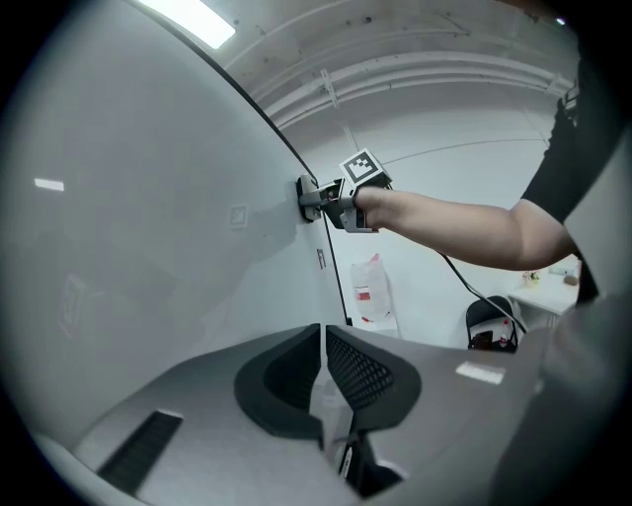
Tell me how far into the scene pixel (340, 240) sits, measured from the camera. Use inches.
I'd say 53.9 inches.
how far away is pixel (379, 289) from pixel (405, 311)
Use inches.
~15.6 inches
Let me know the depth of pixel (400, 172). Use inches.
Roughly 45.9 inches from the viewpoint.
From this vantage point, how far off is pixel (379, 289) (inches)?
Pixel (379, 289) sits about 40.8 inches away.
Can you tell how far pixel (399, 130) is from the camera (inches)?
Close to 45.2 inches.
